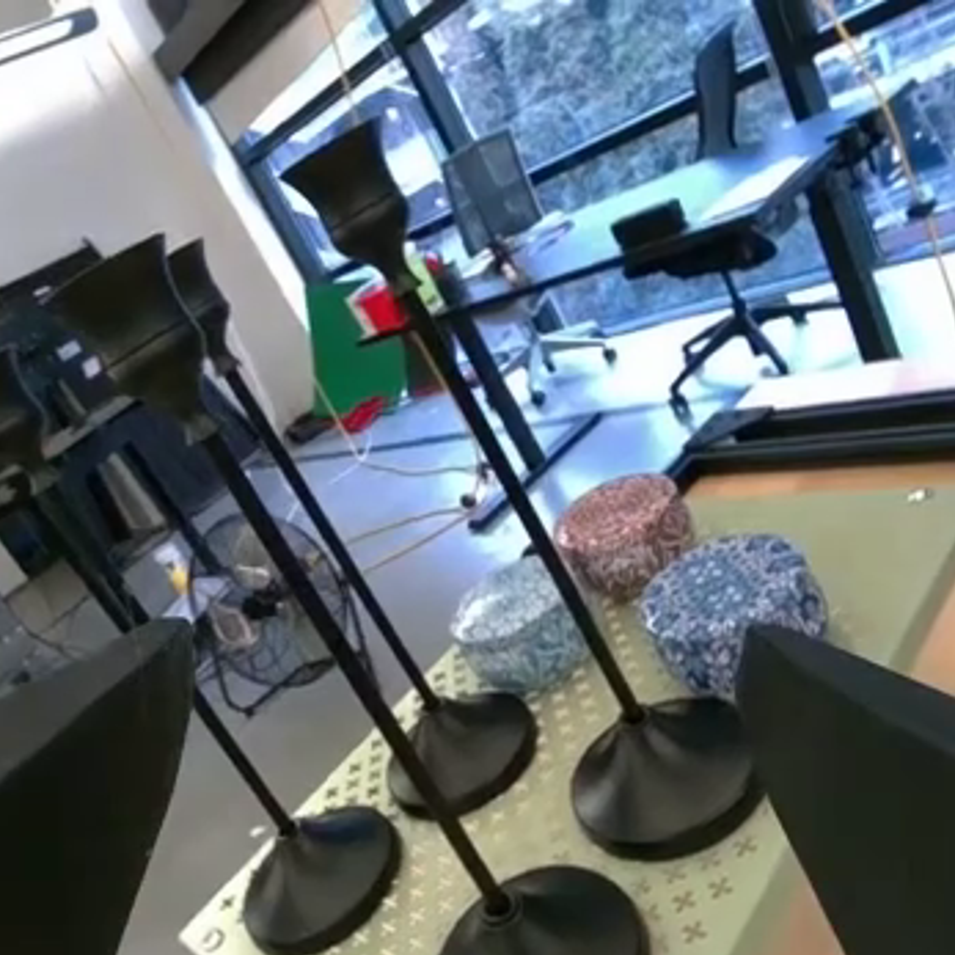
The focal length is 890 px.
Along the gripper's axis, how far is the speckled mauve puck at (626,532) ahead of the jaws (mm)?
284mm
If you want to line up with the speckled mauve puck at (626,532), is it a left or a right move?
right
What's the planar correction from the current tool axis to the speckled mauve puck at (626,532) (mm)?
right by 102mm; down by 96mm
